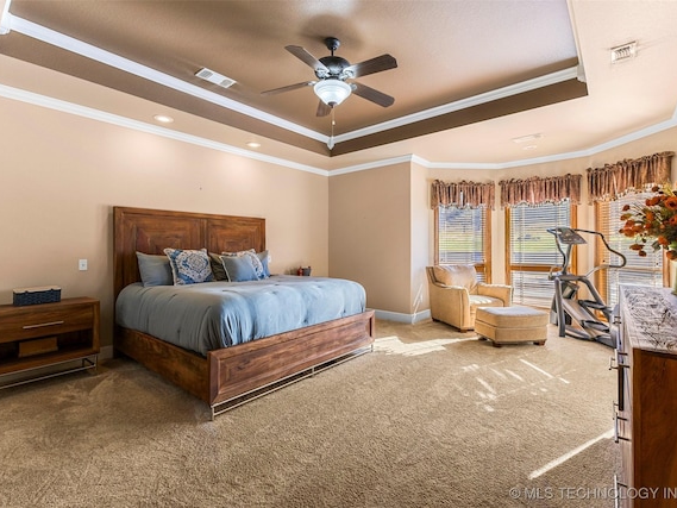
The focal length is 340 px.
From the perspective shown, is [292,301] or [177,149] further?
[177,149]

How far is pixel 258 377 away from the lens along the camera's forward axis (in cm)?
278

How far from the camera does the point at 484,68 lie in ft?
10.7

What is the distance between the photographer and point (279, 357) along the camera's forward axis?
2938 mm

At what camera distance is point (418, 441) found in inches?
84.8

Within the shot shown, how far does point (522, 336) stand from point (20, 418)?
15.3 ft

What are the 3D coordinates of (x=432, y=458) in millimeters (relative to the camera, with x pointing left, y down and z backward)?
(-547, 1188, -1983)

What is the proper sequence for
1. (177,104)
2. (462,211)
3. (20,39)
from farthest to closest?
(462,211) → (177,104) → (20,39)

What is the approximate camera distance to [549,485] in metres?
1.74

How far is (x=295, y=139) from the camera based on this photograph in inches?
192

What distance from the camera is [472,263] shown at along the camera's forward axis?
5.86 meters

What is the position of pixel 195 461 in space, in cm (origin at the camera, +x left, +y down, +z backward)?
(82, 119, -200)

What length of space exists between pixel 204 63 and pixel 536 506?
4045 mm

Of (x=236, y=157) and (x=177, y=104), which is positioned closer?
(x=177, y=104)

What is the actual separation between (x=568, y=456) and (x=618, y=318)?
1002mm

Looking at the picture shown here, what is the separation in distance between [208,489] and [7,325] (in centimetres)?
232

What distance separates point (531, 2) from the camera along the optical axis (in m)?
2.37

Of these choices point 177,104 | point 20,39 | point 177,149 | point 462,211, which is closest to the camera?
point 20,39

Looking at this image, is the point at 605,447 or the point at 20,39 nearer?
the point at 605,447

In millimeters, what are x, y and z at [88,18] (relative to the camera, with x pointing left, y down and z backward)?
(1870, -1765, -2618)

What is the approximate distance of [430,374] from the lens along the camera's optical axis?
324cm

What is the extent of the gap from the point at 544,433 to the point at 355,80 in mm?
3486

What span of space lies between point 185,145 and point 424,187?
359 cm
